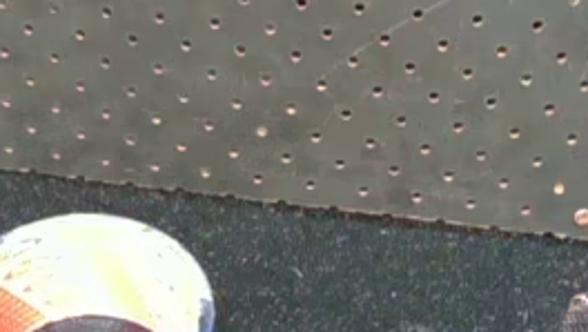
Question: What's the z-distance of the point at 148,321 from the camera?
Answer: Approximately 29.5 cm.

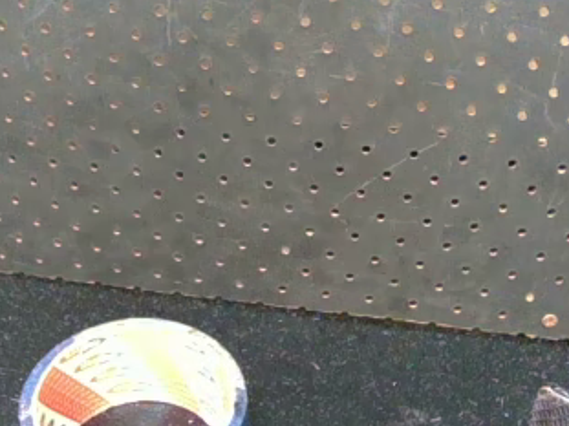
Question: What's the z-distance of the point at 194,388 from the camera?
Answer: Approximately 28.3 cm.

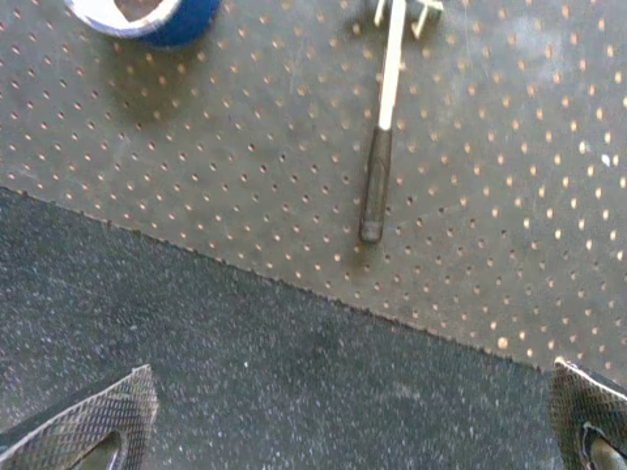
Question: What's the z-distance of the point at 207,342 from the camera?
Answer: Approximately 30.3 cm.

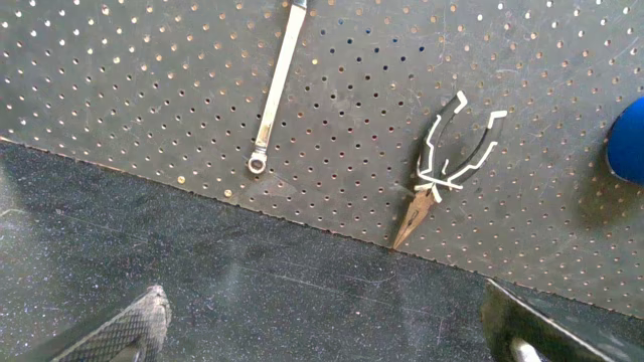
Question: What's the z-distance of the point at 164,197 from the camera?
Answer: Approximately 34.3 cm.

